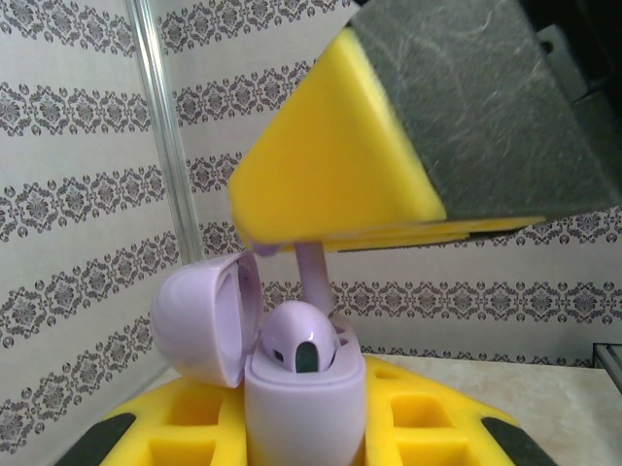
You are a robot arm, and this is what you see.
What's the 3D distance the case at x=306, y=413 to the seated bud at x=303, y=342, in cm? 1.0 centimeters
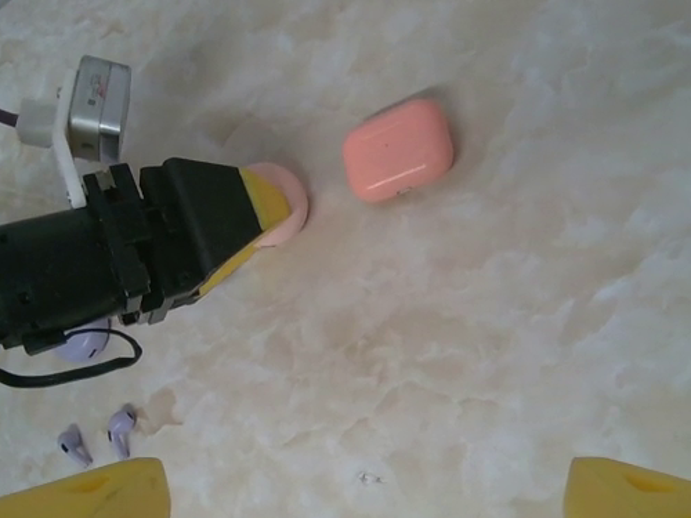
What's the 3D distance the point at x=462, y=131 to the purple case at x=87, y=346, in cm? 29.3 centimeters
